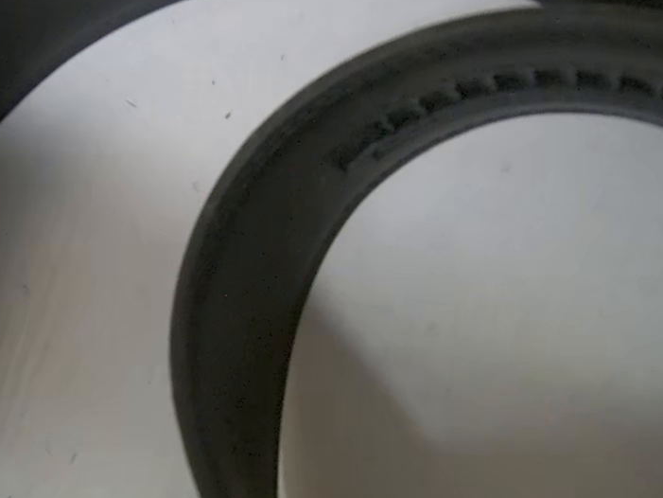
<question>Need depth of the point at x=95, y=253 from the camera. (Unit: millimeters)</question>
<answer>Estimated at 138 mm.</answer>
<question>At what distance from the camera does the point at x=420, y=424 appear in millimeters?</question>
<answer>Maybe 115 mm.</answer>
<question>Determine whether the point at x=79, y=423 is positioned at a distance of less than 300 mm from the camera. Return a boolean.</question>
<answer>true</answer>
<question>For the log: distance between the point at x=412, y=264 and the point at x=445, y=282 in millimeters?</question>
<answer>That's roughly 6 mm.</answer>
